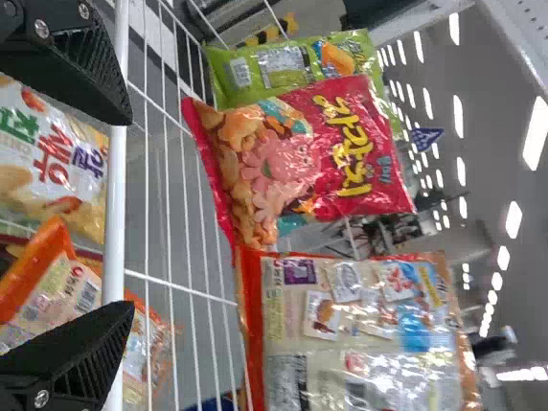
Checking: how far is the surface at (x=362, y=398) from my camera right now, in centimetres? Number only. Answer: 30.6
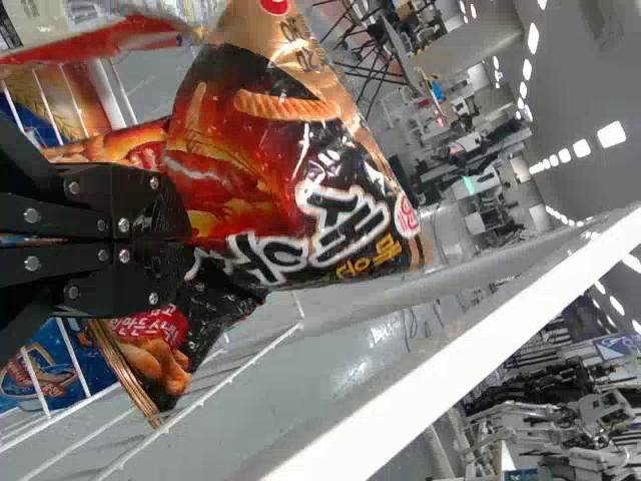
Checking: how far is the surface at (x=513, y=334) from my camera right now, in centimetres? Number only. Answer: 13.0
